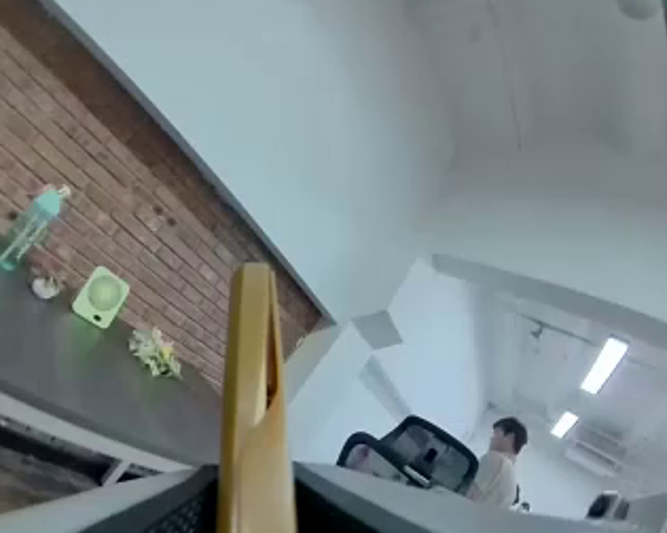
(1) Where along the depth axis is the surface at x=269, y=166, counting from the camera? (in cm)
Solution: ~130 cm
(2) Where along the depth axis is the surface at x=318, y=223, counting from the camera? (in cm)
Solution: ~156 cm
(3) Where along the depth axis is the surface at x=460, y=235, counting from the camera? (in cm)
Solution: ~200 cm
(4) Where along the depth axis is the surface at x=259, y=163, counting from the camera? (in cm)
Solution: ~126 cm
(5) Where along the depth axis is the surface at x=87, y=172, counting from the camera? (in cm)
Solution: ~89 cm
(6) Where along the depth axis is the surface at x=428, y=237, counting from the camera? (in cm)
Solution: ~209 cm
